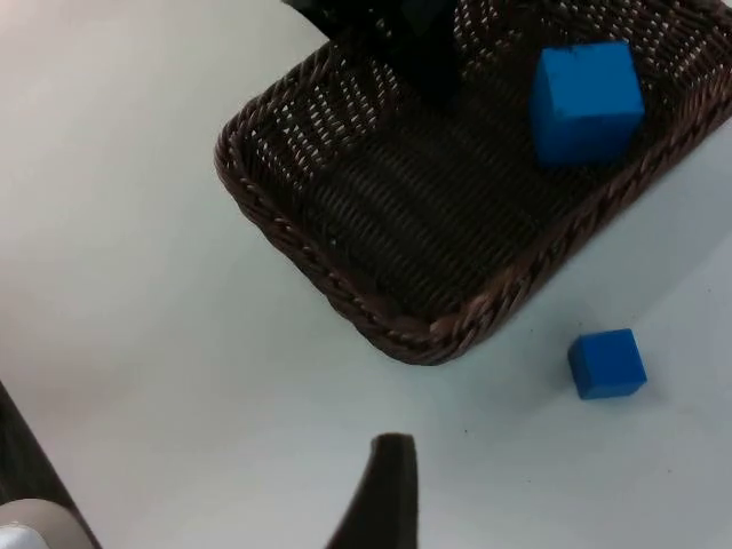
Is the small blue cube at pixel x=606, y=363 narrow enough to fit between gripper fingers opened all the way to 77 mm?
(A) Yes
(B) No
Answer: A
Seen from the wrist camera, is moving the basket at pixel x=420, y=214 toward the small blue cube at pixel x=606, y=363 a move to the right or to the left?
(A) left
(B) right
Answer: B
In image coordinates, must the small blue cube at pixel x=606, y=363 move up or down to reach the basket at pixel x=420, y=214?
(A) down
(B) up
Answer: B
